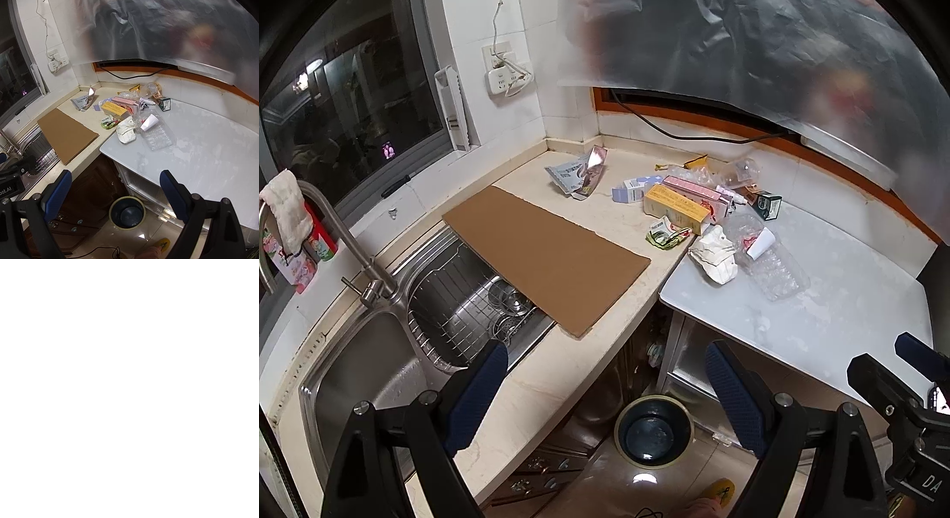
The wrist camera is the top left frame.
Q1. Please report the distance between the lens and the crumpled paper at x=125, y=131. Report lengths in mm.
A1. Estimated at 369 mm.

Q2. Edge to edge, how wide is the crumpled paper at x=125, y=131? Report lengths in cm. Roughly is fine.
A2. The crumpled paper at x=125, y=131: about 5 cm.

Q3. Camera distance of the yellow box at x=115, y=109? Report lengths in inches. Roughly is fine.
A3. The camera is 17 in from the yellow box at x=115, y=109.

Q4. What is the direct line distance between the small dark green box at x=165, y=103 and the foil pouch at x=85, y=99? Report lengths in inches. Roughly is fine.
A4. I get 17 in.

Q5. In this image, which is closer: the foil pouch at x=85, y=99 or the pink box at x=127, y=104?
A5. The closer one is the pink box.

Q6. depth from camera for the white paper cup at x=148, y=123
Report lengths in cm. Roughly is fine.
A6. 36 cm or so.

